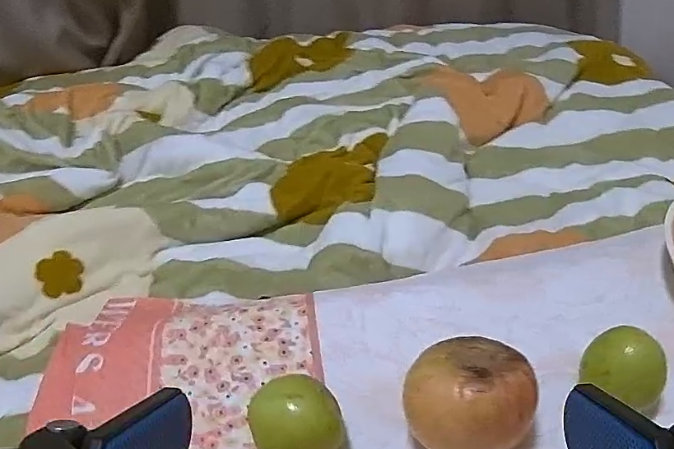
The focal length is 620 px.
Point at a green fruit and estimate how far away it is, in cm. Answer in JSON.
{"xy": [295, 418], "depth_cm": 31.4}
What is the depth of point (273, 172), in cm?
87.6
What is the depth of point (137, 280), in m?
0.735
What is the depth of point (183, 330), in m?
0.417
